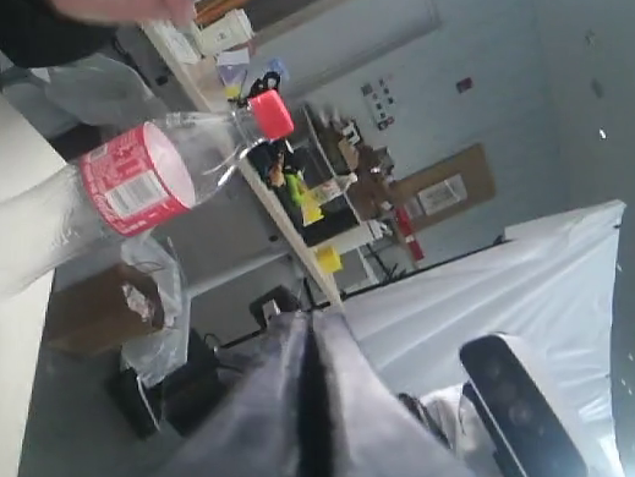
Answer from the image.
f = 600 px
Tell me the distance between the camera and the spot at pixel (362, 80). (in meters) Tell me briefly. It's 3.63 meters away.
Check: the spot at pixel (469, 246) nearer than 7 meters to camera? yes
Seen from the camera, which is farther off, the spot at pixel (263, 450) or the spot at pixel (591, 64)? Tell me briefly. Farther: the spot at pixel (591, 64)
